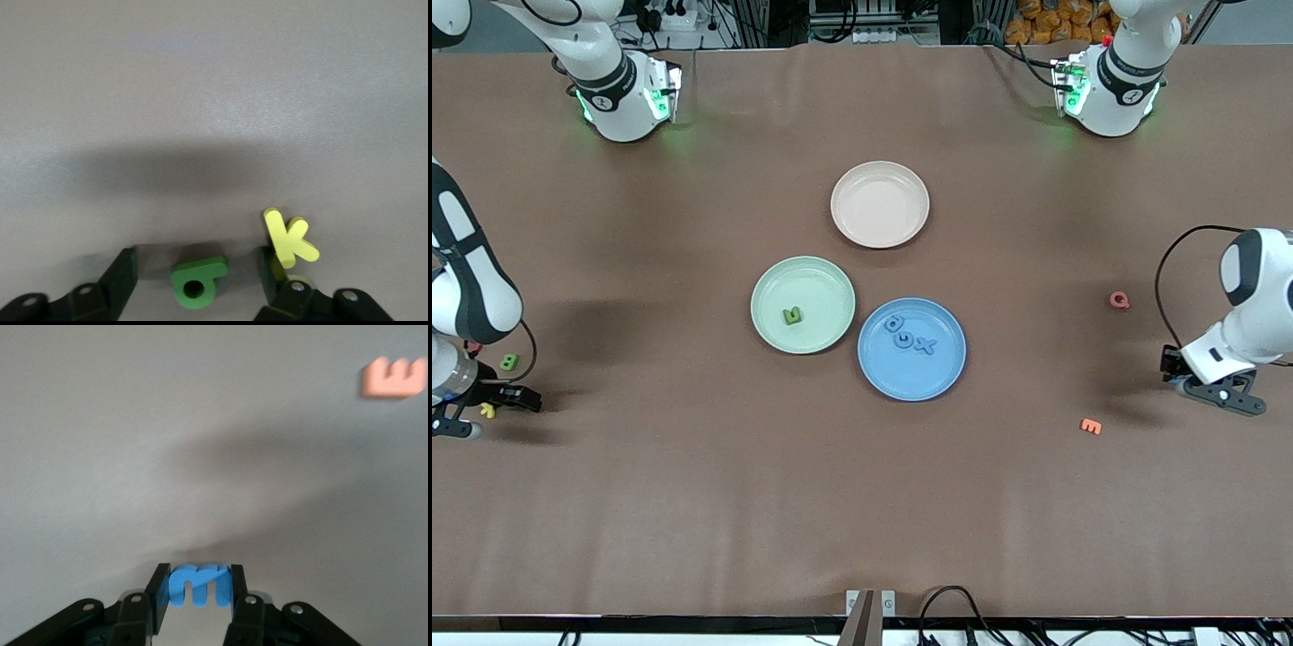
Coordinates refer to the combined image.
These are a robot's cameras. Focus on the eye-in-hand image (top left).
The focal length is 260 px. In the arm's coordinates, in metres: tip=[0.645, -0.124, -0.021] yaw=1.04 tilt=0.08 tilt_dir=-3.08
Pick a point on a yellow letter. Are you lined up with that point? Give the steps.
Yellow letter: at (291, 240)
Going straight down, the gripper lands at: (198, 255)
Offset right in the image: about 0.054 m
Offset up in the image: about 0.017 m
Image right, in the arm's axes = (cos(yaw), sin(yaw)) = (cos(1.04), sin(1.04)) = (0.506, 0.862)
Image up, in the arm's axes = (-sin(yaw), cos(yaw)) = (-0.862, 0.506)
Move = offset right * image right + offset up * image up = 0.054 * (0.506, 0.862) + 0.017 * (-0.862, 0.506) = (0.013, 0.055) m
New position = tip + move = (0.645, -0.124) + (0.013, 0.055) = (0.658, -0.069) m
Length of the move = sqrt(0.013^2 + 0.055^2) = 0.057 m
Lined up (within 0.02 m)? 0.057 >= 0.02, so no
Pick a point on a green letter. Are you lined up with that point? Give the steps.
Green letter: at (197, 282)
Going straight down, the gripper lands at: (198, 255)
Offset right in the image: about 0.002 m
Offset up in the image: about -0.011 m
Image right, in the arm's axes = (cos(yaw), sin(yaw)) = (cos(1.04), sin(1.04)) = (0.506, 0.862)
Image up, in the arm's axes = (-sin(yaw), cos(yaw)) = (-0.862, 0.506)
Move = offset right * image right + offset up * image up = 0.002 * (0.506, 0.862) + (-0.011) * (-0.862, 0.506) = (0.010, -0.004) m
New position = tip + move = (0.645, -0.124) + (0.010, -0.004) = (0.655, -0.128) m
Length of the move = sqrt(0.010^2 + (-0.004)^2) = 0.011 m
Lined up (within 0.02 m)? 0.011 < 0.02, so yes
